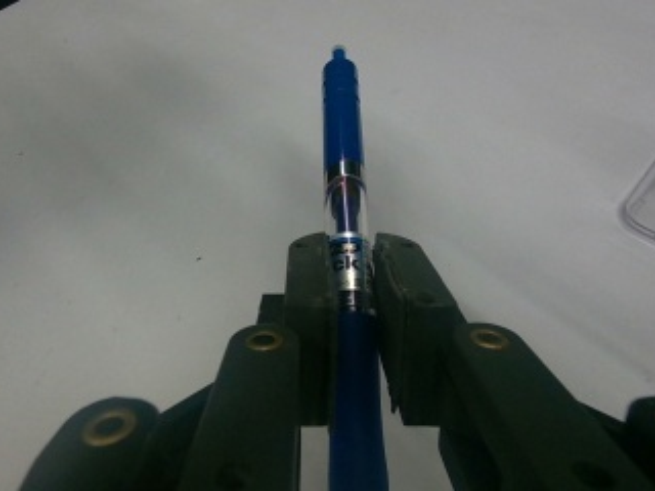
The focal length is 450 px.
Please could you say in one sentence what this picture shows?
The picture shows a blue pen between the dark jaws of a gripper, above a pale surface.

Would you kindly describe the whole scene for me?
A blue pen with a clear section lies between the two dark jaws of a gripper, pointing away from the camera. The surface beneath is plain and pale grey or white. The edge of a clear object is just visible on the right side.

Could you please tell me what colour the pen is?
The pen is mainly blue, with a clear section and a silvery label.

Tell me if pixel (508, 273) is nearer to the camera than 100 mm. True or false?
false

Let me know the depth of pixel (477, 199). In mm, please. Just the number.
161

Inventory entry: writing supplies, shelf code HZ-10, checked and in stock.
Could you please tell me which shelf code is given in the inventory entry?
The shelf code is HZ-10.

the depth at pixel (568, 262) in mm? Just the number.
145

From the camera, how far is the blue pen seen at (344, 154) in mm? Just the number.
105

